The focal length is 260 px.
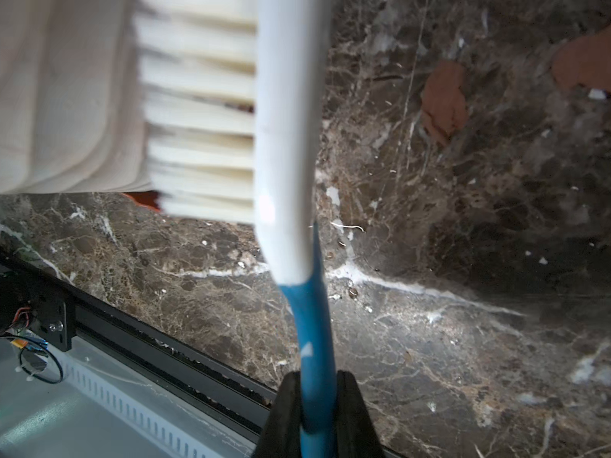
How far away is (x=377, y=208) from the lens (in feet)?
0.537

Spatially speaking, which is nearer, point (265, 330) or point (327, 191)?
point (327, 191)

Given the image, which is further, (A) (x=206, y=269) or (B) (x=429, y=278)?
(A) (x=206, y=269)

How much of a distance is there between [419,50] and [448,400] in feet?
0.654

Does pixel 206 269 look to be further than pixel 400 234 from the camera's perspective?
Yes

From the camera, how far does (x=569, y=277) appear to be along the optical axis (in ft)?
0.424

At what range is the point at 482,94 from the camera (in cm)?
13.6

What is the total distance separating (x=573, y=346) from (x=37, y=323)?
515mm

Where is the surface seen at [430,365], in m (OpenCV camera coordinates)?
(0.081, 0.082, 0.162)

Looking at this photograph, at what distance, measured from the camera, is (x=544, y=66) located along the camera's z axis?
12.5 centimetres

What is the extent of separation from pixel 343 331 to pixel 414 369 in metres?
0.051

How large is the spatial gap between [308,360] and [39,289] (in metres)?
0.404

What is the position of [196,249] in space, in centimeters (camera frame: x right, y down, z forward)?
(-9.4, 1.7, 22.6)

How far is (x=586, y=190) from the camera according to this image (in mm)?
123

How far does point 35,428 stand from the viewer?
38.2 cm

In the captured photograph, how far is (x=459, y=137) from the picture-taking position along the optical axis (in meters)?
0.142

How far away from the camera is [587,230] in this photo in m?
0.125

